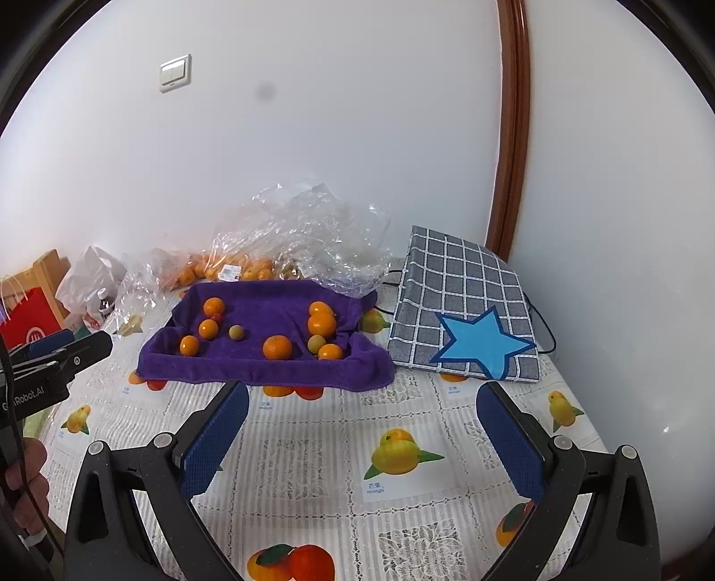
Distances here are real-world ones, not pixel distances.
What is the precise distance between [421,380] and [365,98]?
1.869 ft

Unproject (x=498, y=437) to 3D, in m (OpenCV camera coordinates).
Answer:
(0.050, 0.049, 0.084)

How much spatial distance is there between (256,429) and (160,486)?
28.0cm

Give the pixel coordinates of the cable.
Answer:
(553, 340)

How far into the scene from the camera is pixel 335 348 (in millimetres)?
368

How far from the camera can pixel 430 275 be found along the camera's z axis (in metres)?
0.497

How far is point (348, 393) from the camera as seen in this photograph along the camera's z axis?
34.6cm

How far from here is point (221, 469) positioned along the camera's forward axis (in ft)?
0.781

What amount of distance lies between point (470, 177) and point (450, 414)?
1.828 ft

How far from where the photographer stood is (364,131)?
52.4 cm

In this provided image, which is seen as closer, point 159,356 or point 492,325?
point 159,356

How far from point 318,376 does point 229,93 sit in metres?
0.620

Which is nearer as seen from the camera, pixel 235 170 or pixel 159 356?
pixel 159 356

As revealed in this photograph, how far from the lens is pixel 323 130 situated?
1.689 ft

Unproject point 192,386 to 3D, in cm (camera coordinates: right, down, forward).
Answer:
(-24.6, 11.9, 33.2)

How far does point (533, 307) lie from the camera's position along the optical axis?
0.552 meters

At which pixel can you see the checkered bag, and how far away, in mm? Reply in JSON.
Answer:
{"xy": [465, 304], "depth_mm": 459}

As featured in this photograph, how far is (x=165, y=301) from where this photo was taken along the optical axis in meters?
0.491

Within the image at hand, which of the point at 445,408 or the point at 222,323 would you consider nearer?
the point at 445,408
